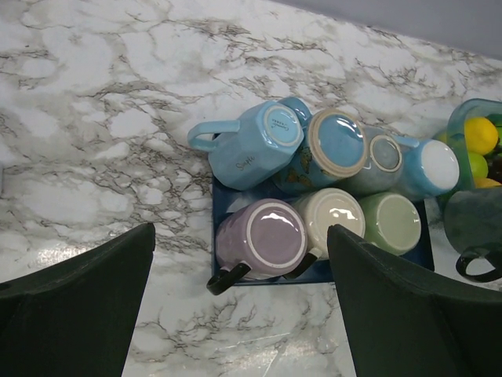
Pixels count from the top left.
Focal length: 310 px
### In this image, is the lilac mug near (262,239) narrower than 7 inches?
yep

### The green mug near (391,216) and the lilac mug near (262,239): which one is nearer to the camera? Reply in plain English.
Pretty sure it's the lilac mug.

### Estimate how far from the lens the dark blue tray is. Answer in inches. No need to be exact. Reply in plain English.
16 inches from the camera.

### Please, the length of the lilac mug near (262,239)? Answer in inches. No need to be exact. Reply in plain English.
Roughly 4 inches.

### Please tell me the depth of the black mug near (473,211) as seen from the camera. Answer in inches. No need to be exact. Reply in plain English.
Around 14 inches.

